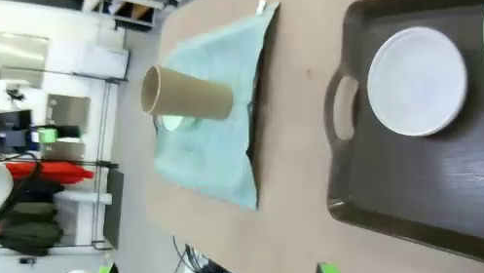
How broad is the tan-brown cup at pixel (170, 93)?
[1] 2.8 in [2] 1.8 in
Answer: [1]
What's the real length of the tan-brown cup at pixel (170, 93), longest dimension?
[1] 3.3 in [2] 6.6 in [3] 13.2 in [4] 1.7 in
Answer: [2]
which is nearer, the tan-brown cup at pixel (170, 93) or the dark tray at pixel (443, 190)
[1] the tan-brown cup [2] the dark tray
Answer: [2]
